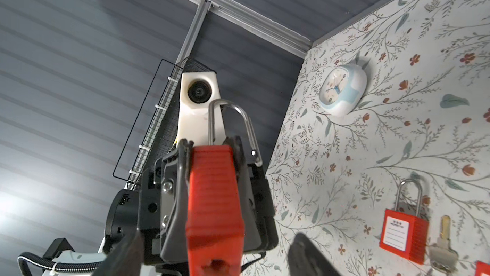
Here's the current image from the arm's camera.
If you covered the left half of this photo with your hand, would most of the red padlock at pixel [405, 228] still be visible?
Answer:
yes
If the robot was trying to centre the red padlock, did its aim overshoot to the right?
Answer:
no
